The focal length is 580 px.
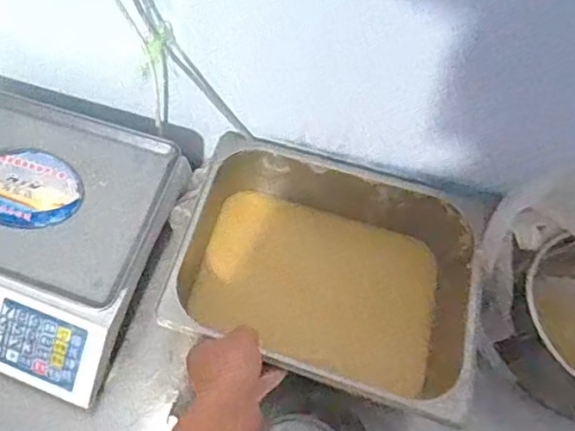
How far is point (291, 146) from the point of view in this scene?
0.751 meters

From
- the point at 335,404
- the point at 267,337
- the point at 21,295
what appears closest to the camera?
the point at 21,295

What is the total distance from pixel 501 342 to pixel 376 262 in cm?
15.7

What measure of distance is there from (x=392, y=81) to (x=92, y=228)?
383mm

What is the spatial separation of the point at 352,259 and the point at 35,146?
427mm

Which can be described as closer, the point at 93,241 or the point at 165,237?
the point at 93,241

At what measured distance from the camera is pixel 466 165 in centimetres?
72.5

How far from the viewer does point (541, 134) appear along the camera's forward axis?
0.687 metres

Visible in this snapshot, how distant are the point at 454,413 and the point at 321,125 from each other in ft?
1.135

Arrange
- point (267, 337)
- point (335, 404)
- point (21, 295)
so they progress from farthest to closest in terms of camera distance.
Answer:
point (267, 337) > point (335, 404) > point (21, 295)

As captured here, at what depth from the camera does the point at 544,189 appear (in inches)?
27.70

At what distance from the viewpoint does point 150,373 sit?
68.2 centimetres

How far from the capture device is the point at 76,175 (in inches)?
26.38

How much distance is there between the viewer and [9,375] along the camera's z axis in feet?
2.044

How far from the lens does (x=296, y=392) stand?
663 millimetres

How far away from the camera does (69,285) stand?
599 millimetres

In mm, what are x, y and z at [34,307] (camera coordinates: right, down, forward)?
(-279, 103, 602)

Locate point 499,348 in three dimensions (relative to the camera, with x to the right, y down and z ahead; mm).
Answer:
(229, 149, 737)

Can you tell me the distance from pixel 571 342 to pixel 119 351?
569 millimetres

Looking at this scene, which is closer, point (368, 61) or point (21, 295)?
point (21, 295)

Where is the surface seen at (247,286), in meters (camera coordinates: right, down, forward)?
(-0.055, 0.090, 0.749)

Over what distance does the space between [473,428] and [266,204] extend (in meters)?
0.348
